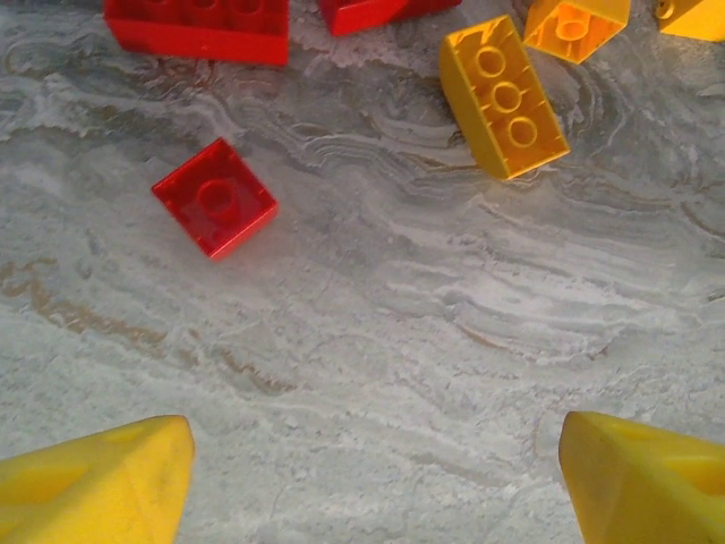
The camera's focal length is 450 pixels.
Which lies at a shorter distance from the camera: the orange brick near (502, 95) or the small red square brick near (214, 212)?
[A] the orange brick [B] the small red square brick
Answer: [B]
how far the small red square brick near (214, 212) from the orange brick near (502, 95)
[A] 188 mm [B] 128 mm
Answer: [B]
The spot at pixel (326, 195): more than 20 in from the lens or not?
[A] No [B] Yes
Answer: [A]
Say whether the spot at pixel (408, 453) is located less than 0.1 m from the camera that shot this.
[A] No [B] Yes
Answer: [A]
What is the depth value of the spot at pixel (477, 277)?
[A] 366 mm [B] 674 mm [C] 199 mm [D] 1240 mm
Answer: [C]
